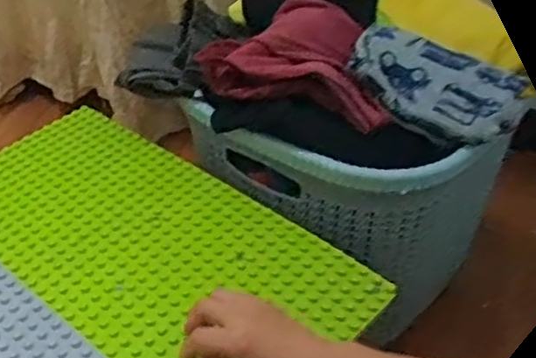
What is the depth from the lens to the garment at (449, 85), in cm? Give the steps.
Edges: (350, 57), (518, 124)
True span parallel to the image plane ~ 21.1 cm
Apparent span = sqrt((518 - 350)**2 + (124 - 57)**2) = 181 px
Focal length ~ 650 px
Distance from the camera = focal length * true span / apparent span = 650 * 21.1 / 181 = 75.8 cm
